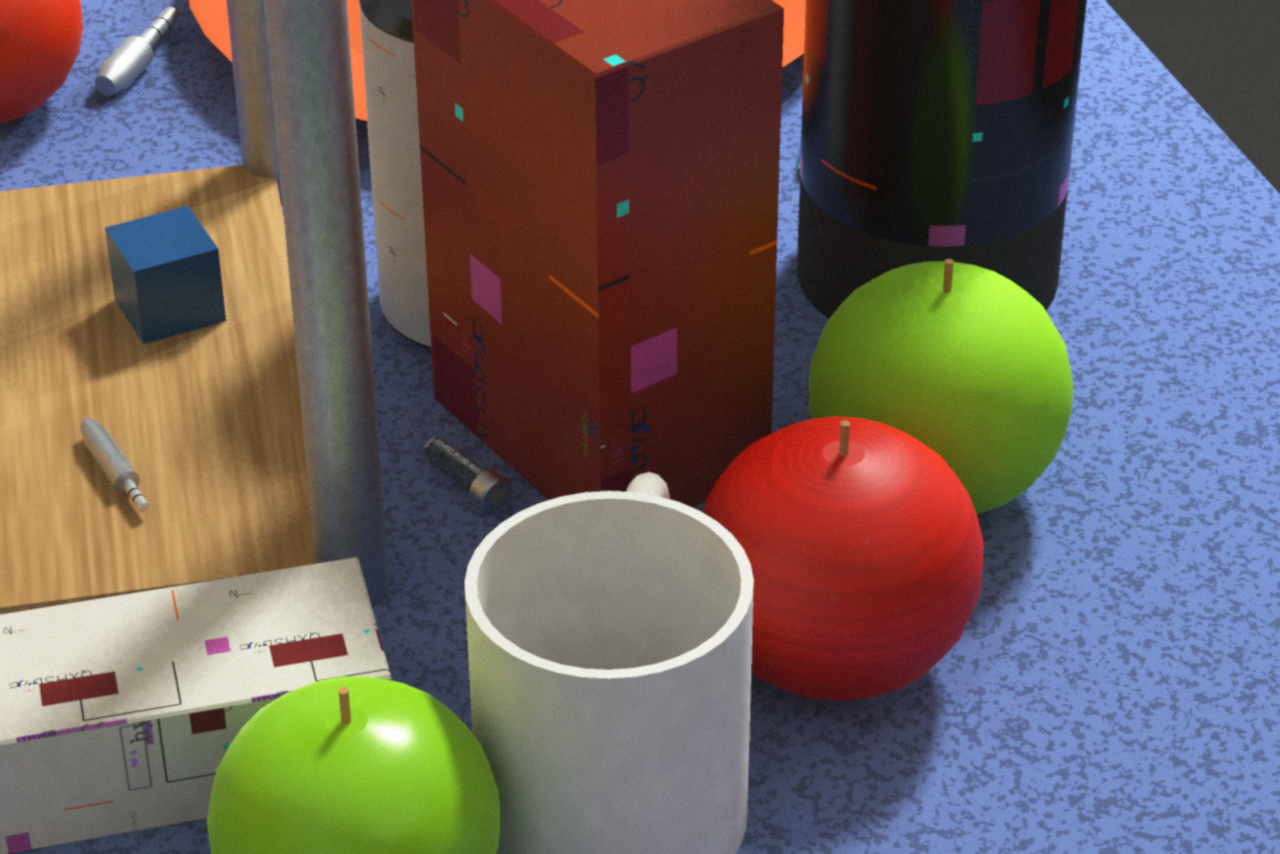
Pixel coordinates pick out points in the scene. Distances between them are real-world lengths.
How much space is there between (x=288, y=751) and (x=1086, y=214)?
418 millimetres

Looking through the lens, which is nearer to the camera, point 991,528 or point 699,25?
point 699,25

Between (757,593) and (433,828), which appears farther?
(757,593)

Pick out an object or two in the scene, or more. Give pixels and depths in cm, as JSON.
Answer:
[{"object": "plug", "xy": [112, 461], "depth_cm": 88.5}, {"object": "box", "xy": [602, 232], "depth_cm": 81.2}]

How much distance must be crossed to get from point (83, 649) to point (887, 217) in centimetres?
29.9

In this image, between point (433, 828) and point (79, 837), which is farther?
point (79, 837)

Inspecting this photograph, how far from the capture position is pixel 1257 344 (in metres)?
0.96

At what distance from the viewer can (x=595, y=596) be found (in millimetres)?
790

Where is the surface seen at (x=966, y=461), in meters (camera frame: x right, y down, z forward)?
(0.094, 0.010, 0.849)

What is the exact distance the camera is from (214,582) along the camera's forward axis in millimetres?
807

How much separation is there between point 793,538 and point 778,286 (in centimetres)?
22.0

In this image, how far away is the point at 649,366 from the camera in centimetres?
85.1

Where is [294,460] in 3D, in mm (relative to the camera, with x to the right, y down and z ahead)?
(-105, 10, 898)

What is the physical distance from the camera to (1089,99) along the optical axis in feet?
3.56

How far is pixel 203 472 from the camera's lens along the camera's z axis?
2.930 feet

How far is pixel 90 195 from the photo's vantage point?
3.334ft

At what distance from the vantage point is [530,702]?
0.73 metres

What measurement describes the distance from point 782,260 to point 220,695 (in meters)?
0.31
